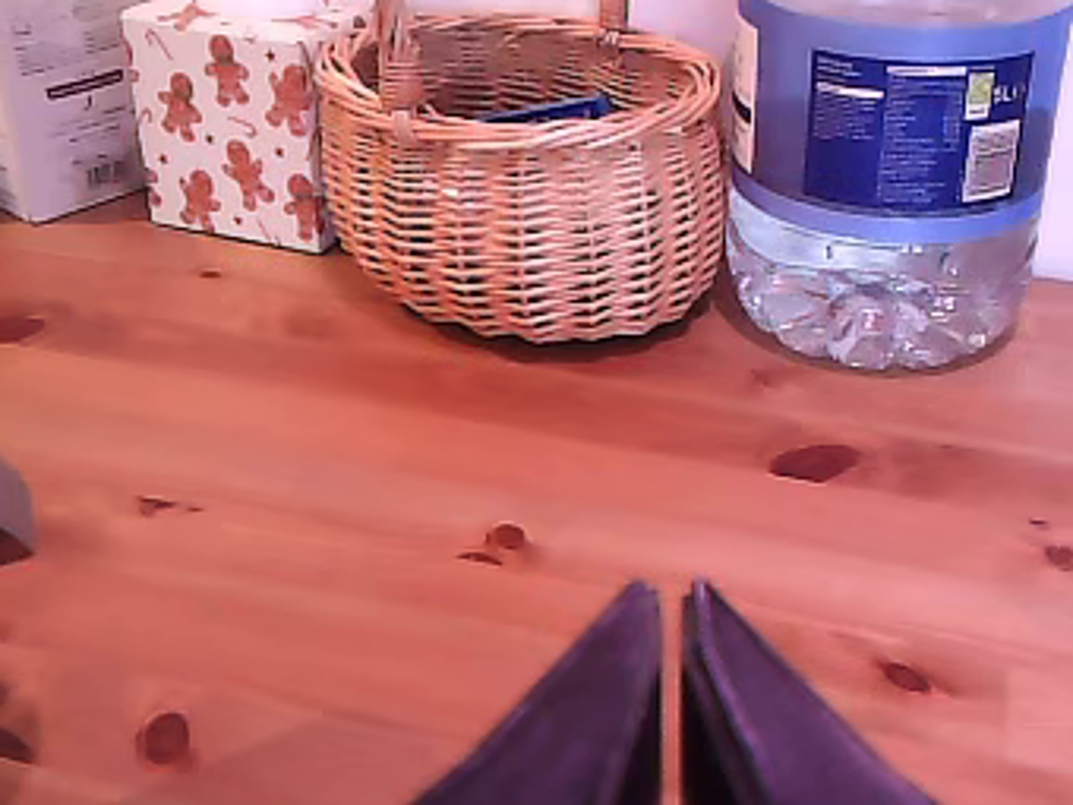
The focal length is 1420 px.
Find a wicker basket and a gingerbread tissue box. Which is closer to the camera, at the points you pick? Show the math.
Wicker basket: pixel (572, 225), depth ≈ 65.5 cm
Gingerbread tissue box: pixel (222, 80), depth ≈ 76.1 cm
Compare the depths: 65.5 < 76.1
Closer to the camera: wicker basket
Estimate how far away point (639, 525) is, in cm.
57.9
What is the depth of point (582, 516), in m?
0.58
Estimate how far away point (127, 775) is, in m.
0.46
